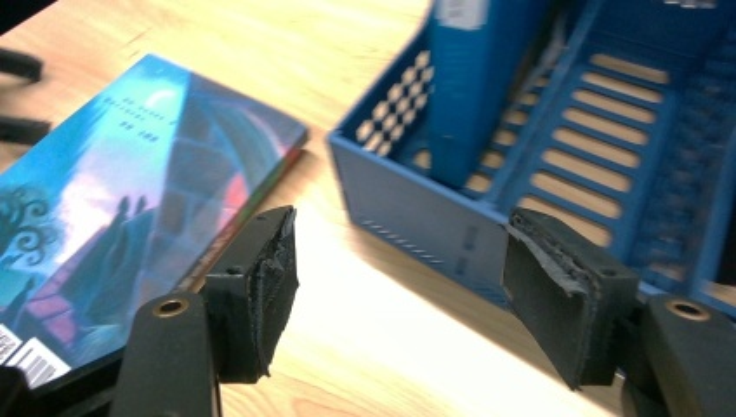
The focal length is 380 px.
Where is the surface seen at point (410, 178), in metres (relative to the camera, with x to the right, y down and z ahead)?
(0.020, -0.014, 0.173)

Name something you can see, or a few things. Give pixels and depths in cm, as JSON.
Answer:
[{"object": "paperback", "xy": [111, 200], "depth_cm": 24.9}, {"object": "rack", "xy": [417, 209], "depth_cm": 19.3}]

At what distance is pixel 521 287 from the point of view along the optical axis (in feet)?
0.313

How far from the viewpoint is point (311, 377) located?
21.7cm

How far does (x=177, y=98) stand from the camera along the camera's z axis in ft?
0.960

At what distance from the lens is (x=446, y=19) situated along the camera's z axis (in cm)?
16.7

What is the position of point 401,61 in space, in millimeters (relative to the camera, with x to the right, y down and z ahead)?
(20, -86, 220)

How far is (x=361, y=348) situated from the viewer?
223mm

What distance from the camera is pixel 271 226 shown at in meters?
0.086

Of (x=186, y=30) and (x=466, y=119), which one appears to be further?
(x=186, y=30)

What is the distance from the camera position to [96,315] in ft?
0.695

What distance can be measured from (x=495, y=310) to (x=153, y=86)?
30.5 centimetres

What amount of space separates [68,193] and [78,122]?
6.7 cm

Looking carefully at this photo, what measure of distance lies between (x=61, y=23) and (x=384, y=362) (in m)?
0.505

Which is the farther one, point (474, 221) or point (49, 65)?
point (49, 65)

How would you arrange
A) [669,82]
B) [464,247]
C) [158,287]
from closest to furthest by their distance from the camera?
[464,247], [158,287], [669,82]

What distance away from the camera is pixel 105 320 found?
0.211 metres

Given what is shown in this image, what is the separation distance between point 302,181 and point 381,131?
0.262ft
